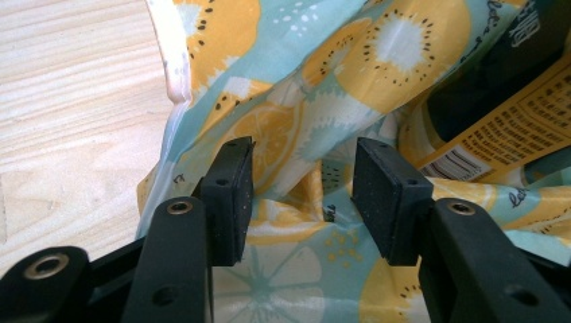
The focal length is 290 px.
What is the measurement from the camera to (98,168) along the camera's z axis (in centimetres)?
14.5

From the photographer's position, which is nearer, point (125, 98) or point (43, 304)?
point (43, 304)

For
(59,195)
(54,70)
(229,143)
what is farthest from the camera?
(54,70)

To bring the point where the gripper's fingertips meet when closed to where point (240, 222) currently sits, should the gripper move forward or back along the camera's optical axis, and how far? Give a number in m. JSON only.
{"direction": "back", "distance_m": 0.029}

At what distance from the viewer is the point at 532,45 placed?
7.8 cm

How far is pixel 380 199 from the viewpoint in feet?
0.280

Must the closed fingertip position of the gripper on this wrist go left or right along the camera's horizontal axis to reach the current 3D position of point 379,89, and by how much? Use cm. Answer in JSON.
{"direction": "right", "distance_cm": 2.3}

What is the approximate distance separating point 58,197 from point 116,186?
0.089 ft

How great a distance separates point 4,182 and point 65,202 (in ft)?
0.106

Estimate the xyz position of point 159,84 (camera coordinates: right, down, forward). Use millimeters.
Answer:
(-71, -44, 164)

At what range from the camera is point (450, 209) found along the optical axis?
71mm

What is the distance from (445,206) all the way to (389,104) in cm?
3.5

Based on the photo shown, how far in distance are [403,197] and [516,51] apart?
5.5 centimetres

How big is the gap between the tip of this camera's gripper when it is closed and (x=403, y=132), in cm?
5.6

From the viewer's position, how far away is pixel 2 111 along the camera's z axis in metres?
0.154

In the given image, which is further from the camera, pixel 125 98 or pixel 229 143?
pixel 125 98

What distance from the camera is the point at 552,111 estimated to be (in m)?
0.080

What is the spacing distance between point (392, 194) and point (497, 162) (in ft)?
0.149

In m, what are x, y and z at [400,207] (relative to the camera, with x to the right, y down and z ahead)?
(0.030, 0.012, 0.076)

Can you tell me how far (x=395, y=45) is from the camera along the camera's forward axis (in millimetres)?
82

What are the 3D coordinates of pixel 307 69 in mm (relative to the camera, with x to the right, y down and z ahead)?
(7, -31, 99)

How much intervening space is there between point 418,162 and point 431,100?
0.087ft

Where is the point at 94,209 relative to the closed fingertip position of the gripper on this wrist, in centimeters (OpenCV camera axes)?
(-9.5, 2.7, 3.0)

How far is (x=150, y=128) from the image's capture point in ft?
0.504

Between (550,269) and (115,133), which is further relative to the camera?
(115,133)

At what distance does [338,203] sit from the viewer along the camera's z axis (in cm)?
11.5

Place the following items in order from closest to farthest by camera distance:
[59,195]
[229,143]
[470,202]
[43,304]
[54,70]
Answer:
[43,304] → [470,202] → [229,143] → [59,195] → [54,70]
